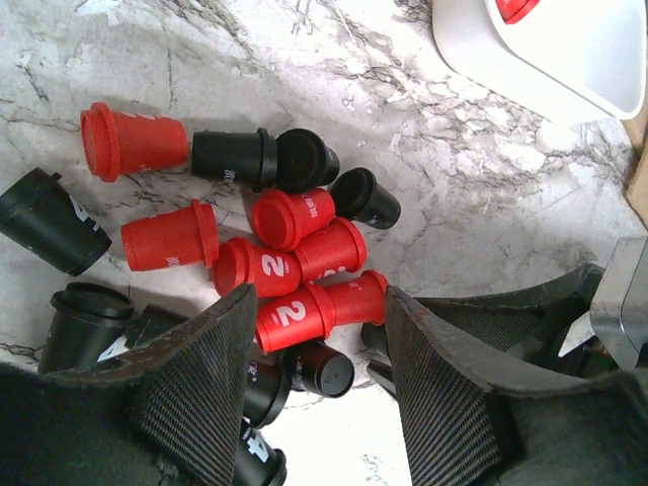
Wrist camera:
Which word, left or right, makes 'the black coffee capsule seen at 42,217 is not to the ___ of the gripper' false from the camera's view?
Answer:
Left
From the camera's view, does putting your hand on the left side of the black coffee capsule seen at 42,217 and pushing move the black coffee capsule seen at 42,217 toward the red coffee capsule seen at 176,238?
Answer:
Yes
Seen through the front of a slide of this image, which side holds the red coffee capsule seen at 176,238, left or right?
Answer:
Left
